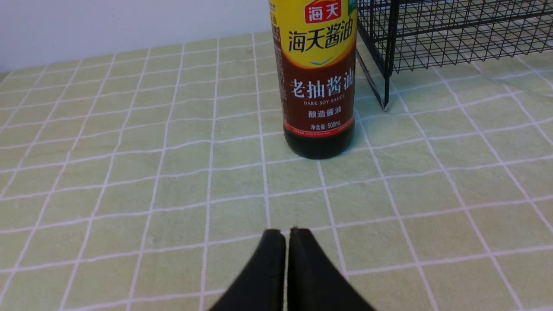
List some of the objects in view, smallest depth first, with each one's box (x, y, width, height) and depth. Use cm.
soy sauce bottle: [270, 0, 87, 159], 26.5 cm
black wire rack: [357, 0, 196, 111], 42.9 cm

